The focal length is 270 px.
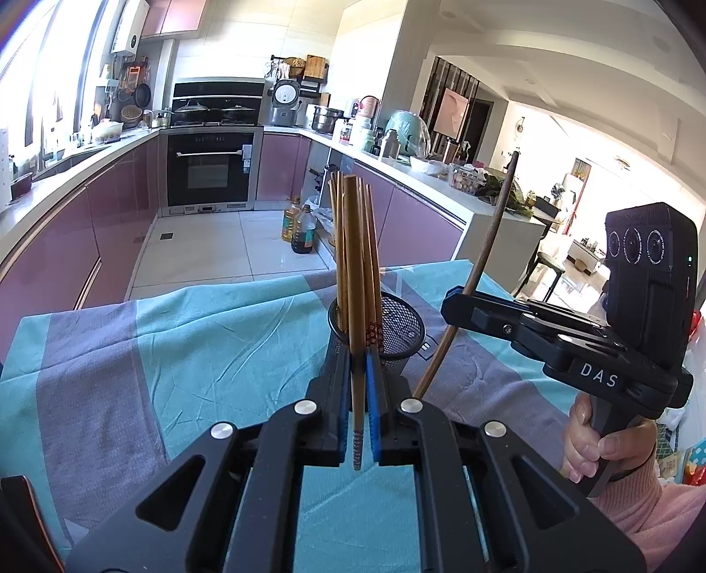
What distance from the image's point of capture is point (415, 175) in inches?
38.65

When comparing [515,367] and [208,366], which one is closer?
[208,366]

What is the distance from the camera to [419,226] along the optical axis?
946mm

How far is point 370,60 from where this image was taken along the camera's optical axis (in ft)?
5.050

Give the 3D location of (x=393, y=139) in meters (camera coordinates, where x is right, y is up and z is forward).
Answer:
(0.203, 0.769, 1.286)

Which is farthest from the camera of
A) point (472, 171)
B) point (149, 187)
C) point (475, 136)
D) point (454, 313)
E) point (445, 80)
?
point (475, 136)

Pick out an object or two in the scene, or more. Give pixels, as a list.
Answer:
- light wooden chopstick (356, 308)
- darker chopstick (481, 259)
- black mesh holder (399, 325)

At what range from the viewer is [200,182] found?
1.925 meters

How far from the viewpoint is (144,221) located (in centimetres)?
149.8

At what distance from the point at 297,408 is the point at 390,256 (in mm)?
1083

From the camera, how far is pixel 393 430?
0.068m

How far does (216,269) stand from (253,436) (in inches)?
67.07

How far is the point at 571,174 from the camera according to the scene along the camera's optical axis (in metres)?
3.411

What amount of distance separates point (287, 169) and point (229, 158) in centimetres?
54.5

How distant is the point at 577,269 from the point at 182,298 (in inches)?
202.20

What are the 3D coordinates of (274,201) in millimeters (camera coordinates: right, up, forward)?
(-752, 774, 2354)

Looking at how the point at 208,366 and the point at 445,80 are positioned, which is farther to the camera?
the point at 445,80

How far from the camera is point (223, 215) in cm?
212.8
